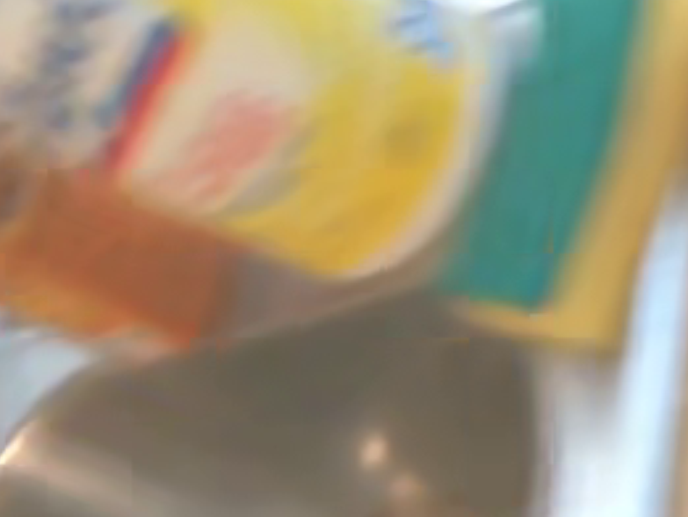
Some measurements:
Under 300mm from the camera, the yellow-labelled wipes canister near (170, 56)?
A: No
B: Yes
A
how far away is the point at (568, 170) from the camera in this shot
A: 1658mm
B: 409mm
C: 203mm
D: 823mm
B
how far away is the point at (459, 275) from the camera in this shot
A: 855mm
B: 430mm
B
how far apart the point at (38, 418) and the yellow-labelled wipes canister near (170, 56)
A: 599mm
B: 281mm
B
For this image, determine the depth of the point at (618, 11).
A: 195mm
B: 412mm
B
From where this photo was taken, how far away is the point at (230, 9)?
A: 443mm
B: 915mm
A
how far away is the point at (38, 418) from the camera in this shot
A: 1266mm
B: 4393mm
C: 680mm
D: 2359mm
C
